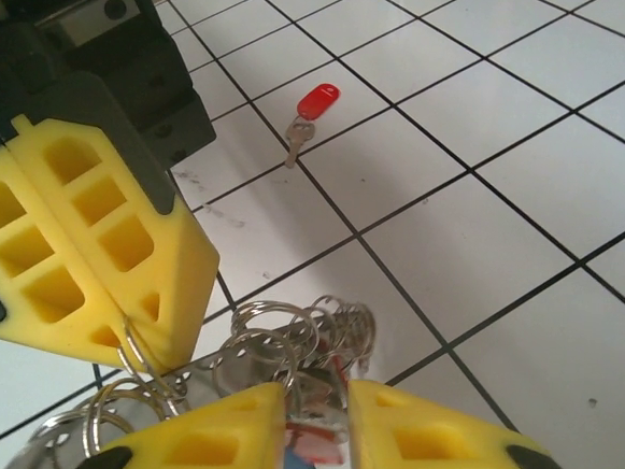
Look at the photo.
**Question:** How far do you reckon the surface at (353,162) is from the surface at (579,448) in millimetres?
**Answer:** ~238mm

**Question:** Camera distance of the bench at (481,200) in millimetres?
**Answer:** ~302mm

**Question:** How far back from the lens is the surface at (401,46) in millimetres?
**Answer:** ~428mm

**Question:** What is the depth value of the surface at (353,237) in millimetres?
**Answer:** ~305mm

